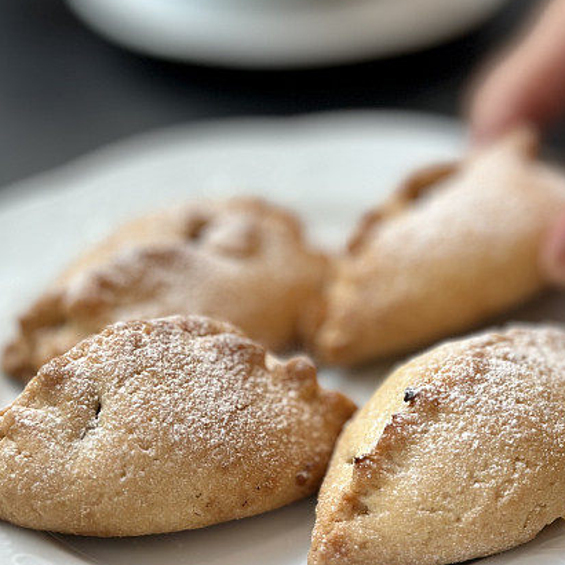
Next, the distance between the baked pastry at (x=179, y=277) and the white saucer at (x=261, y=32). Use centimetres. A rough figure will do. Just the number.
17

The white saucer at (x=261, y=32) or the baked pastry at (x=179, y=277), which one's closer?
baked pastry

